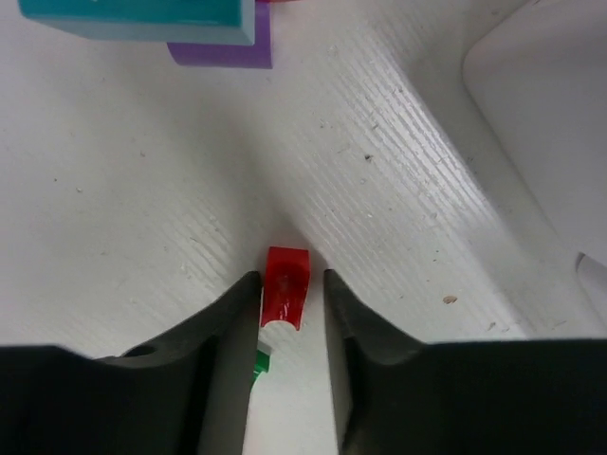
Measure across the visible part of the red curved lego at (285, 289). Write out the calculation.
True span ≈ 2.9 cm
Opposite edges: (282, 319), (291, 248)
Span in pixels = √((291 − 282)² + (319 − 248)²) = 72 px
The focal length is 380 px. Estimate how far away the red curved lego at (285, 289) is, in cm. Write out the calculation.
Depth = focal length × true span ÷ span in pixels = 380 × 2.9 ÷ 72 = 15.3 cm
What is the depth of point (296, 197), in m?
0.141
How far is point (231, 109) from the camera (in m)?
0.130
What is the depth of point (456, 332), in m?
0.163
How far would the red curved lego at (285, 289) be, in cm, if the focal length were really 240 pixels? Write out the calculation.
Depth = focal length × true span ÷ span in pixels = 240 × 2.9 ÷ 72 = 9.7 cm
